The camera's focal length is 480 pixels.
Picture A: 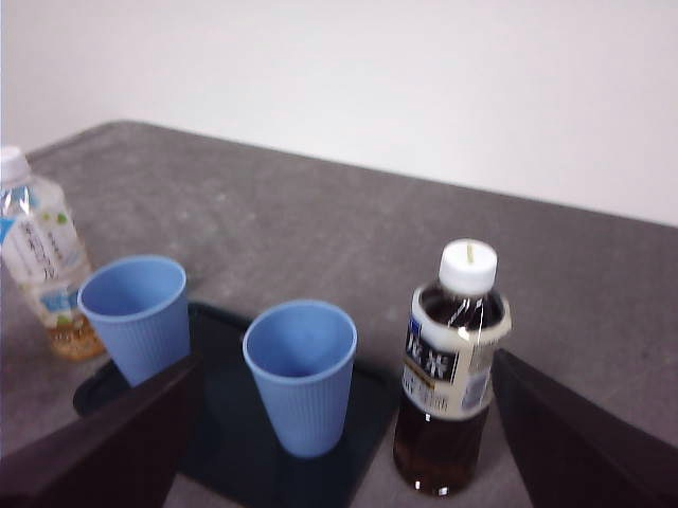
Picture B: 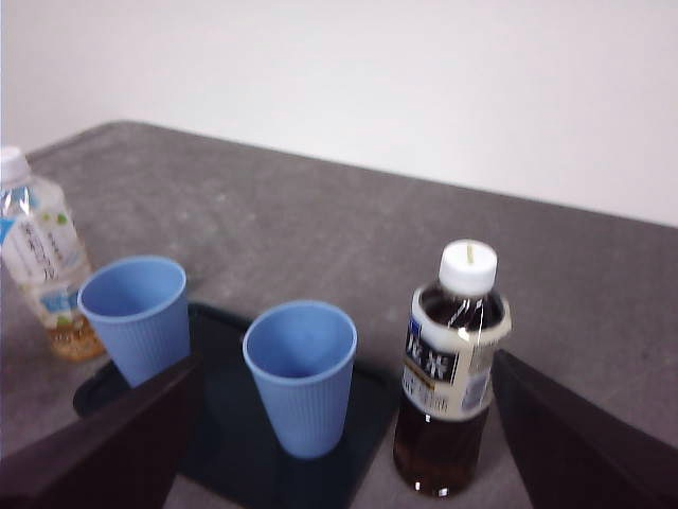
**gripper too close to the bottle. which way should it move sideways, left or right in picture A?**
right

